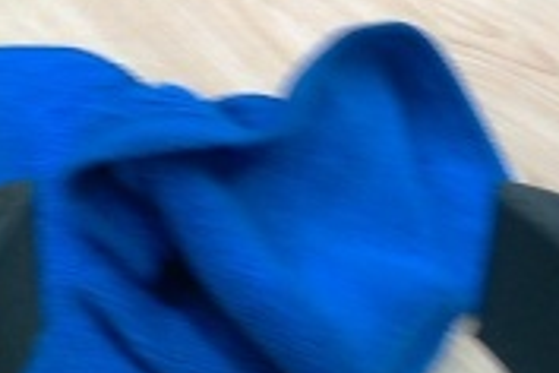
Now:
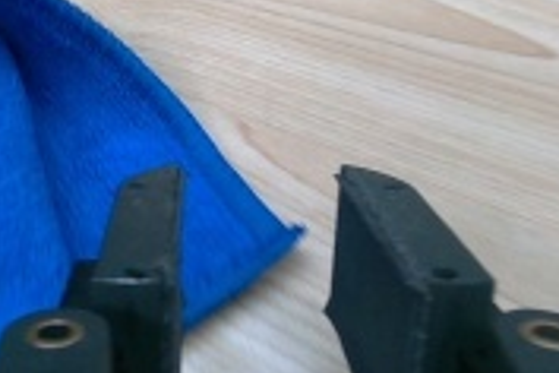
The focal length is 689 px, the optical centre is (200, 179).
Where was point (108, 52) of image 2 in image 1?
[462, 102]
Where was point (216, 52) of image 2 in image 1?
[515, 121]
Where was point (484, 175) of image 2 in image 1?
out of view
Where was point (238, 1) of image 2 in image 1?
[532, 88]
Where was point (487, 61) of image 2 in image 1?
out of view
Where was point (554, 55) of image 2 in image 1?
out of view
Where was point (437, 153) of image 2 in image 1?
out of view
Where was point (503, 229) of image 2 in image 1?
out of view
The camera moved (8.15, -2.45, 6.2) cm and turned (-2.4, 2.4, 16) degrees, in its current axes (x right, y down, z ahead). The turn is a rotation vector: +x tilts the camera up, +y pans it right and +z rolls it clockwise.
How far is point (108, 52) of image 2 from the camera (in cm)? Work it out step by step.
Same point in image 1: (462, 102)
Lens distortion: small
Corrected for the turn = (462, 102) rotated by (2.4, -2.4, -16) degrees = (397, 9)
Shift in x = 397 - 108 = 289 px
Pixels from centre = 397 - 200 = 197 px
Depth = (focal length * move right - pixels from centre * move ahead) / shift = (689 * 8.15 - 197 * 6.2) / 289 = (5615.35 - 1221.4) / 289 = 4393.95 / 289 = 15.2 cm
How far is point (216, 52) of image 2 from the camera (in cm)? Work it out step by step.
Same point in image 1: (515, 121)
Lens distortion: small
Corrected for the turn = (515, 121) rotated by (2.4, -2.4, -16) degrees = (451, 14)
Shift in x = 451 - 216 = 235 px
Pixels from centre = 451 - 200 = 251 px
Depth = (focal length * move right - pixels from centre * move ahead) / shift = (689 * 8.15 - 251 * 6.2) / 235 = (5615.35 - 1556.2) / 235 = 4059.15 / 235 = 17.3 cm
